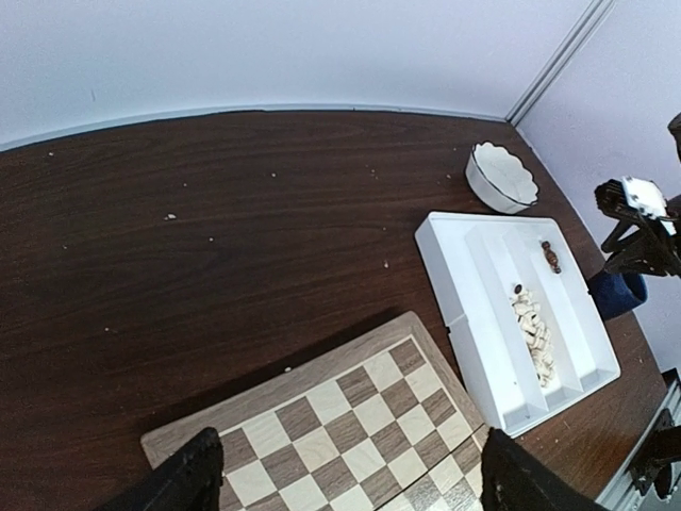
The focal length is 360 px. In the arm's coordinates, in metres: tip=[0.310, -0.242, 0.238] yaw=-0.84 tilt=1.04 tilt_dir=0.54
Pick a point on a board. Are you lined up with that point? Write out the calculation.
Board: at (360, 430)
Spot straight below the gripper: (275, 464)
Offset right in the picture ~ 0.071 m
Offset up in the picture ~ 0.034 m
Picture right, in the arm's axes = (cos(yaw), sin(yaw)) = (cos(-0.84), sin(-0.84)) = (0.667, -0.745)
Picture up, in the arm's axes = (-sin(yaw), cos(yaw)) = (0.745, 0.667)
Move = offset right * picture right + offset up * picture up = 0.071 * (0.667, -0.745) + 0.034 * (0.745, 0.667) = (0.073, -0.030) m
New position = tip + move = (0.310, -0.242) + (0.073, -0.030) = (0.383, -0.272) m
Length of the move = sqrt(0.073**2 + (-0.030)**2) = 0.079 m
Lined up (within 0.02 m)? 0.079 >= 0.02, so no
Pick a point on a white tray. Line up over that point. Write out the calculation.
White tray: at (476, 256)
Spot straight below the gripper: (275, 464)
Offset right in the picture ~ 0.239 m
Offset up in the picture ~ 0.260 m
Picture right, in the arm's axes = (cos(yaw), sin(yaw)) = (cos(-0.84), sin(-0.84)) = (0.667, -0.745)
Picture up, in the arm's axes = (-sin(yaw), cos(yaw)) = (0.745, 0.667)
Move = offset right * picture right + offset up * picture up = 0.239 * (0.667, -0.745) + 0.260 * (0.745, 0.667) = (0.353, -0.005) m
New position = tip + move = (0.310, -0.242) + (0.353, -0.005) = (0.663, -0.247) m
Length of the move = sqrt(0.353**2 + (-0.005)**2) = 0.353 m
Lined up already (within 0.02 m)? 0.353 >= 0.02, so no
